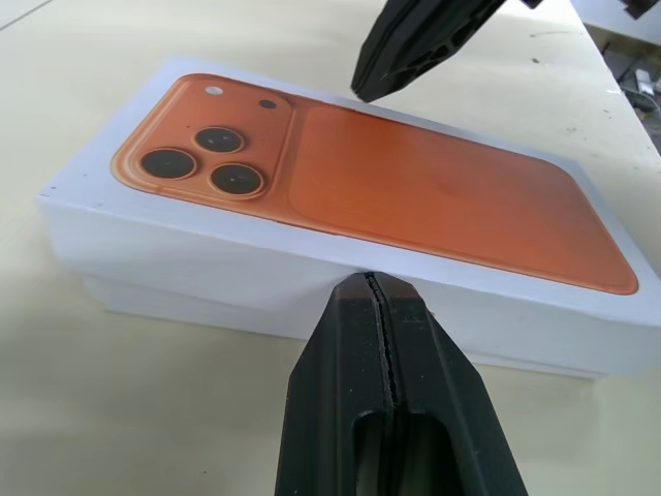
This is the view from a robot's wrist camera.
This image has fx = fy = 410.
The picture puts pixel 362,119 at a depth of 6 inches.
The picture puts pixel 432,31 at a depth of 6 inches.
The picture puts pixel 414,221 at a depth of 4 inches.
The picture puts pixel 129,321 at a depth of 5 inches.
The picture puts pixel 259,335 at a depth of 5 inches.
